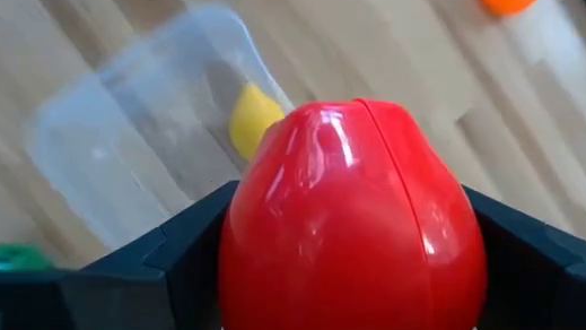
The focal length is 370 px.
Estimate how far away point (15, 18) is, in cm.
26.5
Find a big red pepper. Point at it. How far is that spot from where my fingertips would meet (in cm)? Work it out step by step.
Where the fingertips would meet: at (341, 196), depth ≈ 10.9 cm
Big red pepper: at (353, 225), depth ≈ 6.6 cm
Forward = object depth − fingertip depth = 6.6 − 10.9 = -4.3 cm
Right of the fingertips ≈ -0.2 cm
Down from the fingertips ≈ -0.2 cm
Distance = √(forward² + right² + down²) = √((-4.3)² + (-0.2)² + (-0.2)²) = 4.3 cm
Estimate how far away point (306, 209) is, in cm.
6.8
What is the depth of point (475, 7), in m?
0.34
